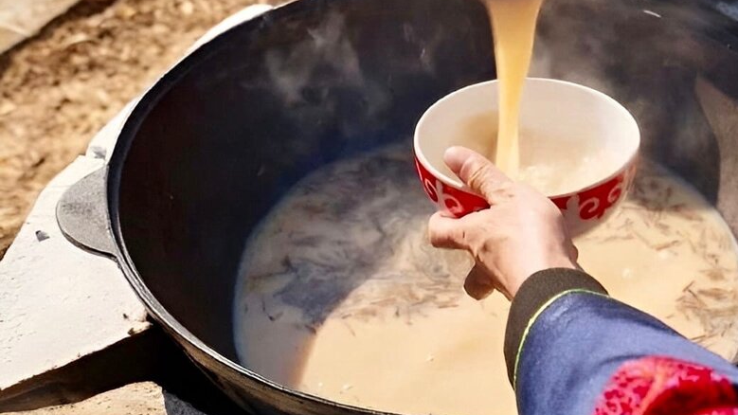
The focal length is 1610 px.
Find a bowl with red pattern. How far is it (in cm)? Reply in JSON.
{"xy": [550, 146], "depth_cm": 116.2}
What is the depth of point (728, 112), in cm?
120.2
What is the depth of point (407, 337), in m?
1.101
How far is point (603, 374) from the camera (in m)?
0.794
